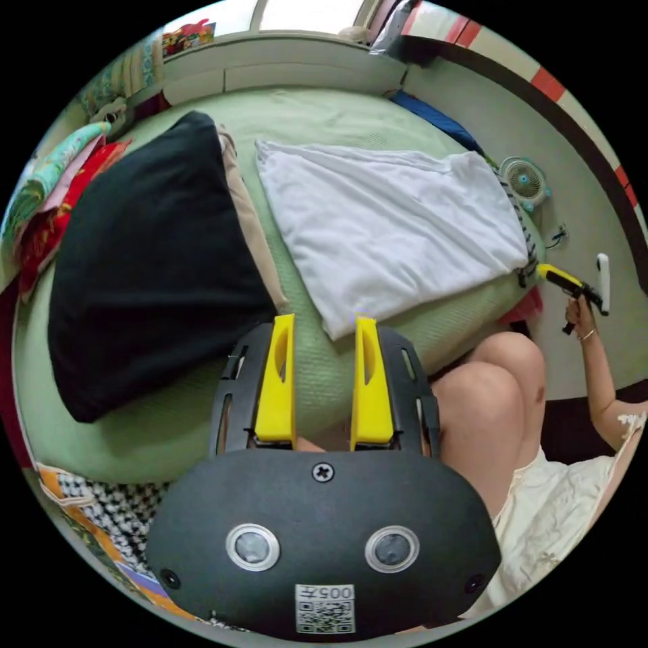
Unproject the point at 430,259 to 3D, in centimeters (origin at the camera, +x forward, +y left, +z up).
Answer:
(23.5, -14.6, 9.7)

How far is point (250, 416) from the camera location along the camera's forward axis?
0.214 feet

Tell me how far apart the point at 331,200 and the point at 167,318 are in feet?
0.768

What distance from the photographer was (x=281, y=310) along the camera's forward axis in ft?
0.626

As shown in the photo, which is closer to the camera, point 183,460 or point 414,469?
point 414,469

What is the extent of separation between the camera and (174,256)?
118mm

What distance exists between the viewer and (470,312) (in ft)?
0.770

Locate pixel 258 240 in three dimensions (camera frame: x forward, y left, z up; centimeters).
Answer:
(16.6, 6.6, 8.5)

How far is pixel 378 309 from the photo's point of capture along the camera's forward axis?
0.202m

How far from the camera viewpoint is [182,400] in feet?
0.476

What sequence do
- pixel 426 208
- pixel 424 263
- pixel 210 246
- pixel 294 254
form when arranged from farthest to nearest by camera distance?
pixel 426 208 → pixel 424 263 → pixel 294 254 → pixel 210 246

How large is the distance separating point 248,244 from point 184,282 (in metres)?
0.069

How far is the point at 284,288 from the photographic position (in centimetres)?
19.5

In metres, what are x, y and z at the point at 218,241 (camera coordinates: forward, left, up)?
(0.139, 0.095, 0.075)

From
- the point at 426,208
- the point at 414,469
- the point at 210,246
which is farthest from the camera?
the point at 426,208

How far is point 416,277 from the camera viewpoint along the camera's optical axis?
0.220 m

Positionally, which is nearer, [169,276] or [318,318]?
[169,276]

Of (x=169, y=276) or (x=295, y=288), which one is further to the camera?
(x=295, y=288)

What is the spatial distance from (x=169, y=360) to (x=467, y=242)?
436 mm

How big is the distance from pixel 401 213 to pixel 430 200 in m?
0.098

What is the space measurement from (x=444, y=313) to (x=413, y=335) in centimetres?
6.1

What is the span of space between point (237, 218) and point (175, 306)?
0.331 ft

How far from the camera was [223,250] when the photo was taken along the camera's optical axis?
0.462ft
